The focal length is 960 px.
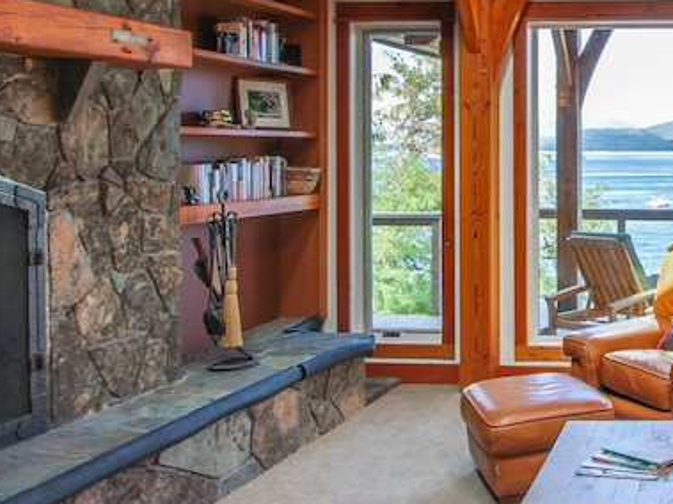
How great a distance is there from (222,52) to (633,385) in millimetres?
2775

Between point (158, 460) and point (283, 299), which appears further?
point (283, 299)

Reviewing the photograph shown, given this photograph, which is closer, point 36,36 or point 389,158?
point 36,36

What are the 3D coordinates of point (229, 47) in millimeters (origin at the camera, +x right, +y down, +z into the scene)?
(-538, -1101, 5386)

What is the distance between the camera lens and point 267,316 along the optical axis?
623 centimetres

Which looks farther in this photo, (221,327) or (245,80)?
(245,80)

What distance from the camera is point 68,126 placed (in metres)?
3.89

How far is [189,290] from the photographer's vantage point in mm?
5355

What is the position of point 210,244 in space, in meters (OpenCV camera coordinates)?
(-0.61, -0.05, 5.23)

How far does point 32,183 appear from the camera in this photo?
376 cm

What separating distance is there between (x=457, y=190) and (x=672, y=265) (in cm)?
151

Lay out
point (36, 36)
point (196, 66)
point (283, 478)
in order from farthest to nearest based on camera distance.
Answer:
point (196, 66) → point (283, 478) → point (36, 36)

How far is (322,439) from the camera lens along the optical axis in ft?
16.2

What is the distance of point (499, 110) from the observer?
18.7ft

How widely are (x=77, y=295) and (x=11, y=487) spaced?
0.91 m

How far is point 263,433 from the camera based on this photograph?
4.47 m

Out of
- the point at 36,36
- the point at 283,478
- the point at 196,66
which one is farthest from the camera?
the point at 196,66

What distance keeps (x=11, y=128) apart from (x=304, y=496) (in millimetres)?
1794

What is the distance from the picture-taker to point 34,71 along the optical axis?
148 inches

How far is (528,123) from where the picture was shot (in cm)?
573

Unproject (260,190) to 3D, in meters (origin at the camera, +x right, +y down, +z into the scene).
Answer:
(-0.39, -0.35, 5.61)

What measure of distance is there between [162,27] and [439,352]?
284cm

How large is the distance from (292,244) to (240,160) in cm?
86
